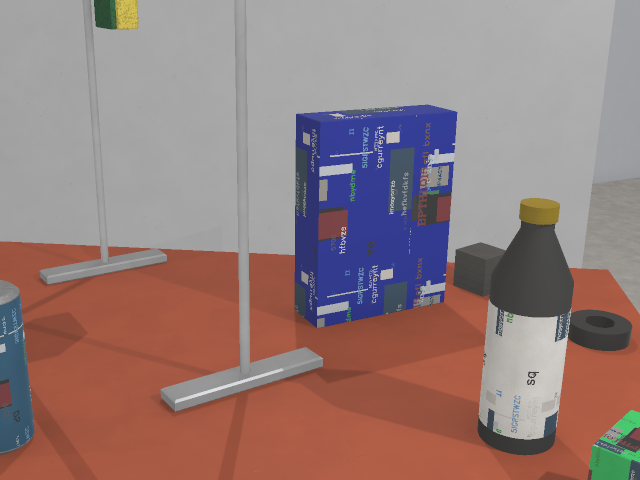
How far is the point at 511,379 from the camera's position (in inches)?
25.39

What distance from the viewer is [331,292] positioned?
2.907 ft

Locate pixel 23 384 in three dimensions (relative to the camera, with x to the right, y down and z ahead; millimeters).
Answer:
(-237, 116, 647)

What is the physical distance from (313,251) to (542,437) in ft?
1.05

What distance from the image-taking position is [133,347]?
83.9 cm

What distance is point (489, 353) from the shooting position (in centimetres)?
65.9

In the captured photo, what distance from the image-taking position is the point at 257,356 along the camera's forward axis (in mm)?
824

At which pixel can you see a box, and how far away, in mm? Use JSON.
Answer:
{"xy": [372, 211], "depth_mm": 881}

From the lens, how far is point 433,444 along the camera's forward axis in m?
0.68

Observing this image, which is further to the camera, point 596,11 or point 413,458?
point 596,11

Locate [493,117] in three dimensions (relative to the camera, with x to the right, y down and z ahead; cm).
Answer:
(26.3, -18.5, 122.3)

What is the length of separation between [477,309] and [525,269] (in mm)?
334

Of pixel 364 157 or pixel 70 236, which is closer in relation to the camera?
pixel 364 157

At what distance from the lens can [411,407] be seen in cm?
73.2

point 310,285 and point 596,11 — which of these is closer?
point 310,285

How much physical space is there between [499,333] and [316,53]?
69.2 cm

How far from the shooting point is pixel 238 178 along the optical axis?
0.70 m

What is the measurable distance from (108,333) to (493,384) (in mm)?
426
